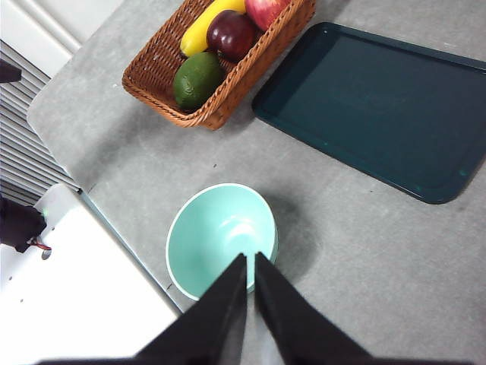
Is the bowl seen at (220, 236) less than 10 centimeters away from the gripper tips or not?
nope
Calculate the tool-frame translation, excluding approach, that aligns the gripper with the dark green tray seen at (376, 106). Answer in centimeters.
14.4 centimeters right, 1.0 centimeters up
Depth reading at the dark green tray seen at (376, 106) in centimeters?
about 38.9 centimeters
Determine if the avocado seen at (197, 80) is positioned left of the end effector.
yep
How far must the arm move sideways so the gripper is aligned with the white ledge seen at (68, 297) in centimeters?
23.8 centimeters left
how much further forward from the jaw tips to the white ledge seen at (68, 297)
Answer in centimeters.
about 26.3 centimeters
what's the forward distance to the avocado seen at (197, 80) from the fingertips along the tool axis
Answer in centimeters.
about 37.8 centimeters
